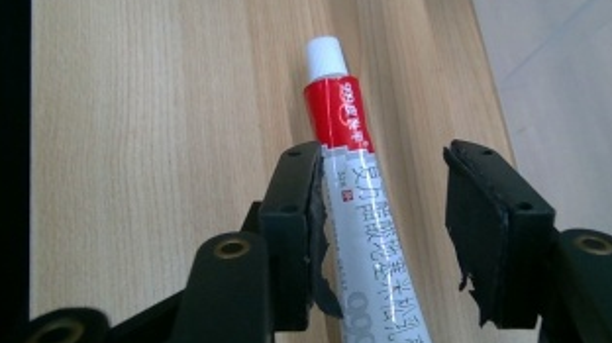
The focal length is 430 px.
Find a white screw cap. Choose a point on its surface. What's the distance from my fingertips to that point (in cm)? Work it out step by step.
Where the fingertips would meet: at (383, 170), depth ≈ 11.2 cm
White screw cap: at (326, 61), depth ≈ 15.7 cm
Ahead = object depth − fingertip depth = 15.7 − 11.2 = 4.5 cm
Right of the fingertips ≈ -1.8 cm
Down from the fingertips ≈ -3.7 cm
Total distance = √(ahead² + right² + down²) = √(4.5² + (-1.8)² + (-3.7)²) = 6.1 cm
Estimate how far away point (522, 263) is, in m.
0.071
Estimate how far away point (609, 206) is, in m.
0.175
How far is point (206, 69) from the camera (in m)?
0.170
